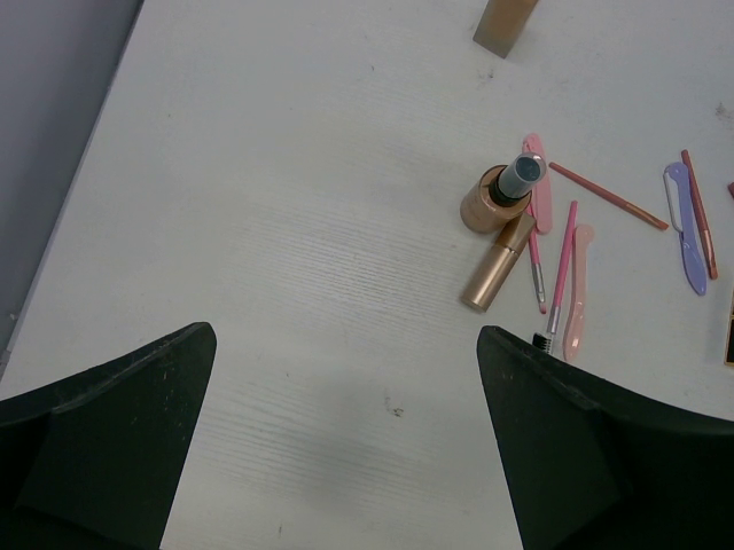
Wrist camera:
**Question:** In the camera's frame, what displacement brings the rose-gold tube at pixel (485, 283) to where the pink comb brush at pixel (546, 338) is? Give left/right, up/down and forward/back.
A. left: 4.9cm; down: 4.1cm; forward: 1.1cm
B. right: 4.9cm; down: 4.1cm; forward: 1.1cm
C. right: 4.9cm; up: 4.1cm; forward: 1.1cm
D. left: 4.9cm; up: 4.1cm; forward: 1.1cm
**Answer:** B

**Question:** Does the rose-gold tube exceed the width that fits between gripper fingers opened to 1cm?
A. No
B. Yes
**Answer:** B

